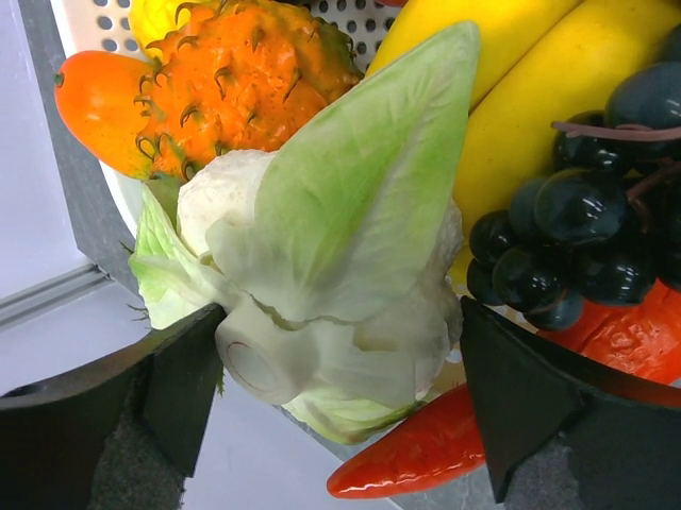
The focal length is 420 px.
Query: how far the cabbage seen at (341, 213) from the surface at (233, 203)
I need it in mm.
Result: 38
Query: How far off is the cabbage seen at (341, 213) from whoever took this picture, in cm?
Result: 10.3
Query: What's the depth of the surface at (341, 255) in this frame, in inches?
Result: 4.2
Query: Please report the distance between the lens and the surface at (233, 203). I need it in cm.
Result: 12.2
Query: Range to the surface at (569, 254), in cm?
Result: 10.3
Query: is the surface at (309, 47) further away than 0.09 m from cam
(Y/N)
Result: Y
